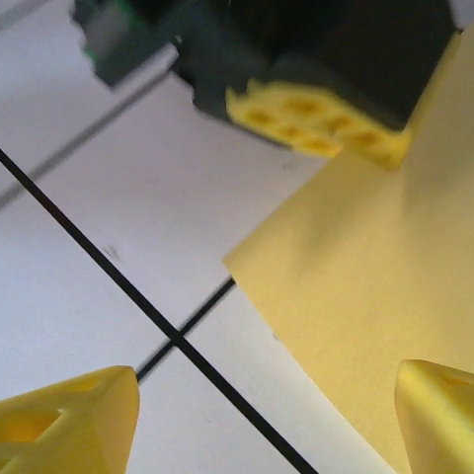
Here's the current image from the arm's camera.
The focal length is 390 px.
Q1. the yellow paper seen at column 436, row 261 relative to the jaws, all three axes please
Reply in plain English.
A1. Shift 0.065 m to the right, 0.001 m up and 0.059 m forward.

